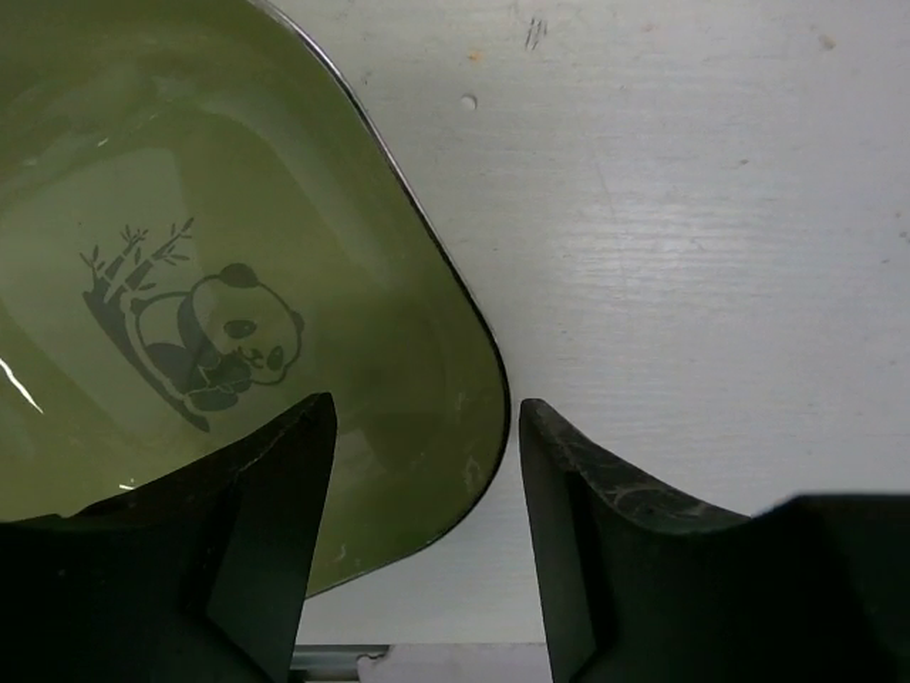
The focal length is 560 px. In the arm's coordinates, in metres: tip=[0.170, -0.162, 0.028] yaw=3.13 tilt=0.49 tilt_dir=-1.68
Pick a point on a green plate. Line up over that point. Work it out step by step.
Green plate: pixel (222, 255)
Where the gripper would land: (423, 388)
Error right in the image ≈ -0.051 m
Error up in the image ≈ 0.039 m
Image right, in the arm's axes = (cos(yaw), sin(yaw)) = (cos(3.13), sin(3.13)) = (-1.000, 0.012)
Image up, in the arm's axes = (-sin(yaw), cos(yaw)) = (-0.012, -1.000)
Move = error right × image right + error up × image up = -0.051 × (-1.000, 0.012) + 0.039 × (-0.012, -1.000) = (0.051, -0.040) m
New position = tip + move = (0.170, -0.162) + (0.051, -0.040) = (0.221, -0.202) m
Distance to move = √(0.051² + (-0.040)²) = 0.065 m
Lined up already (within 0.02 m)? 0.065 ≥ 0.02, so no
